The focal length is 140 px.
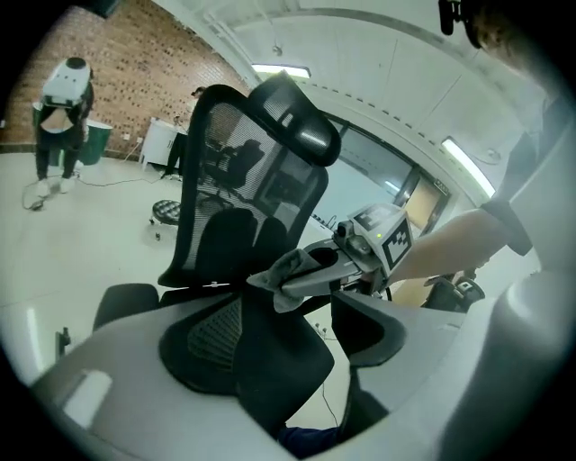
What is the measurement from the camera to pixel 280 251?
528mm

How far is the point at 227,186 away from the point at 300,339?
0.551 meters

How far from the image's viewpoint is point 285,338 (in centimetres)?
39.4

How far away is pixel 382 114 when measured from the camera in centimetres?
177.2

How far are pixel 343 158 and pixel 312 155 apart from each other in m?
2.620

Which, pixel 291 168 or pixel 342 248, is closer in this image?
pixel 342 248

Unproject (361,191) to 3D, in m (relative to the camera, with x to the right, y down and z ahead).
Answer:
(1.473, -0.722, 2.474)

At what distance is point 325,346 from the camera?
0.432 metres

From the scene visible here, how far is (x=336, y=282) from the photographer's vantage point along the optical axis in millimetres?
157

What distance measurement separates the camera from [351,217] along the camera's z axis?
0.202m

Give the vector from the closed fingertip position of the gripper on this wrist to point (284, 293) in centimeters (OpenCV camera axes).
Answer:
(-1.2, 3.4, 6.0)

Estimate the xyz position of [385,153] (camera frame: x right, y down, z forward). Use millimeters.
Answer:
(2007, -1515, 2225)

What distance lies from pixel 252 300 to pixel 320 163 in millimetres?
580

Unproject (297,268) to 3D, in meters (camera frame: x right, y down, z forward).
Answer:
(0.013, 0.055, 0.176)

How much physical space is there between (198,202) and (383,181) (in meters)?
3.054

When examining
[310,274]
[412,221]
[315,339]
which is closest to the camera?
[310,274]

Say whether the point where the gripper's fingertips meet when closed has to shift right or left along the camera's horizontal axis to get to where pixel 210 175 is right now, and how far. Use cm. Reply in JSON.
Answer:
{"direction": "left", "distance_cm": 18.5}

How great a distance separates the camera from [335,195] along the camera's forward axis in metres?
2.657

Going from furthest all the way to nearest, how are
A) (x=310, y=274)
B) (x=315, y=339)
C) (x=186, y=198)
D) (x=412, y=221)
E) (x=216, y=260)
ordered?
(x=412, y=221)
(x=315, y=339)
(x=216, y=260)
(x=186, y=198)
(x=310, y=274)

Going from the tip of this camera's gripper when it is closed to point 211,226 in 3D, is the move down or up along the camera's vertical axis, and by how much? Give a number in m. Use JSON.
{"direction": "up", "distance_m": 0.056}

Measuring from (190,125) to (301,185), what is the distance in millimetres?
384

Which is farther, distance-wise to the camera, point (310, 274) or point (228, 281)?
point (228, 281)

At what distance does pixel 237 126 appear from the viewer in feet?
0.900

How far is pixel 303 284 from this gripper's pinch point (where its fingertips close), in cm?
5.5

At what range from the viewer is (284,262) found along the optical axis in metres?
0.177

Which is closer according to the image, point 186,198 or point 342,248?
point 342,248

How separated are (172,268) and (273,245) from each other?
0.323 m
